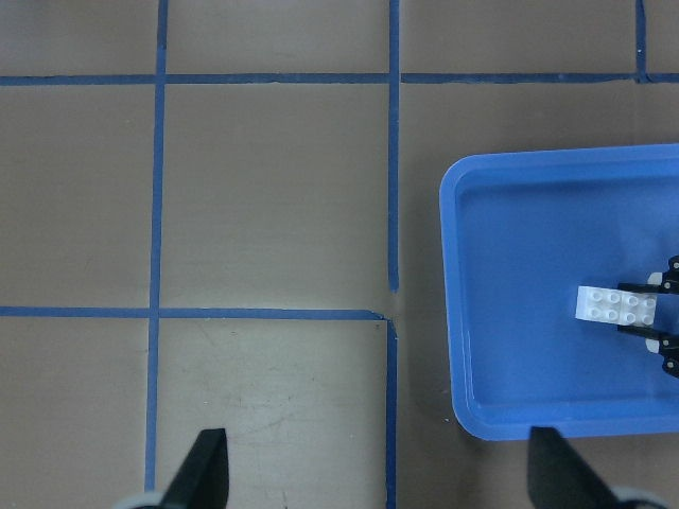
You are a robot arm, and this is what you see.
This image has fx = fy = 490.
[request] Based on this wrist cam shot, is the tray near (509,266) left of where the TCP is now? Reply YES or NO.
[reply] NO
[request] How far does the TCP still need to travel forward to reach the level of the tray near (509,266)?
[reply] Approximately 13.0 inches
